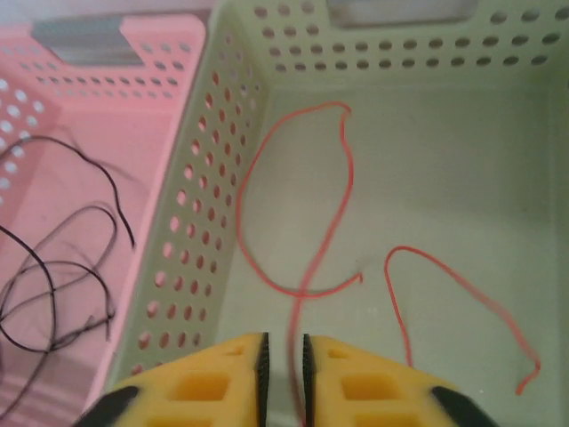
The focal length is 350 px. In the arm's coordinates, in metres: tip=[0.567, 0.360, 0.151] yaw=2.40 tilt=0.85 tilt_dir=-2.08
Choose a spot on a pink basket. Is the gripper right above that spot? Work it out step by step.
Pink basket: pixel (53, 98)
Spot straight below the gripper: (339, 350)
Gap right in the picture: about -0.237 m
Gap up in the picture: about 0.206 m
Picture right, in the arm's axes = (cos(yaw), sin(yaw)) = (cos(2.40), sin(2.40)) = (-0.737, 0.675)
Picture up, in the arm's axes = (-sin(yaw), cos(yaw)) = (-0.675, -0.737)
Move = gap right * picture right + gap up * picture up = -0.237 * (-0.737, 0.675) + 0.206 * (-0.675, -0.737) = (0.036, -0.312) m
New position = tip + move = (0.567, 0.360) + (0.036, -0.312) = (0.603, 0.048) m
Length of the move = sqrt(0.036^2 + (-0.312)^2) = 0.314 m
Lined up (within 0.02 m)? 0.314 >= 0.02, so no
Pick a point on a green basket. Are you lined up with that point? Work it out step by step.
Green basket: pixel (498, 62)
Spot straight below the gripper: (339, 350)
Gap right in the picture: about 0.106 m
Gap up in the picture: about 0.161 m
Picture right, in the arm's axes = (cos(yaw), sin(yaw)) = (cos(2.40), sin(2.40)) = (-0.737, 0.675)
Picture up, in the arm's axes = (-sin(yaw), cos(yaw)) = (-0.675, -0.737)
Move = gap right * picture right + gap up * picture up = 0.106 * (-0.737, 0.675) + 0.161 * (-0.675, -0.737) = (-0.187, -0.047) m
New position = tip + move = (0.567, 0.360) + (-0.187, -0.047) = (0.380, 0.313) m
Length of the move = sqrt((-0.187)^2 + (-0.047)^2) = 0.193 m
Lined up (within 0.02 m)? 0.193 >= 0.02, so no
